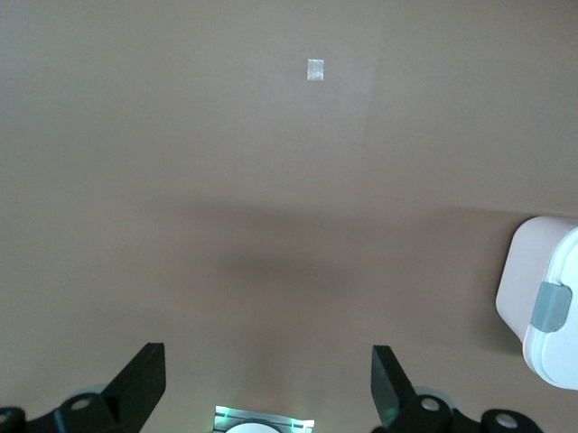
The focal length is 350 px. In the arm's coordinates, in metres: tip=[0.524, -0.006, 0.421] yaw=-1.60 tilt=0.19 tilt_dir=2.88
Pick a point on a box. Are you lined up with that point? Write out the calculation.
Box: at (544, 302)
Going straight down, the gripper lands at: (296, 189)
Offset right in the picture ≈ 0.322 m
Offset up in the picture ≈ -0.125 m
Picture right, in the arm's axes = (cos(yaw), sin(yaw)) = (cos(-1.60), sin(-1.60)) = (-0.029, -1.000)
Picture up, in the arm's axes = (-sin(yaw), cos(yaw)) = (1.000, -0.029)
Move = offset right * picture right + offset up * picture up = 0.322 * (-0.029, -1.000) + (-0.125) * (1.000, -0.029) = (-0.134, -0.318) m
Goal = tip + move = (0.524, -0.006) + (-0.134, -0.318) = (0.390, -0.324) m
Length of the move = sqrt((-0.134)^2 + (-0.318)^2) = 0.345 m
Lined up (within 0.02 m)? 0.345 >= 0.02, so no
